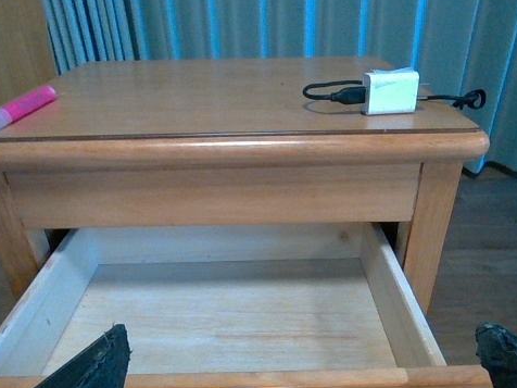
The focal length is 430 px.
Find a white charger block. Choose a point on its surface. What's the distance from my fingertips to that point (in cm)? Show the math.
Where the fingertips would meet: pixel (297, 336), depth ≈ 10.0 cm
White charger block: pixel (391, 89), depth ≈ 40.1 cm
Ahead = object depth − fingertip depth = 40.1 − 10.0 = 30.1 cm
Right of the fingertips ≈ 11.1 cm
Down from the fingertips ≈ -16.2 cm
Total distance = √(ahead² + right² + down²) = √(30.1² + 11.1² + (-16.2)²) = 35.9 cm
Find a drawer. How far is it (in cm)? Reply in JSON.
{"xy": [286, 358], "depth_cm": 42.1}
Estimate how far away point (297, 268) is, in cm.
53.8
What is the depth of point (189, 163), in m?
0.370
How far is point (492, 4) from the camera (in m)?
1.408
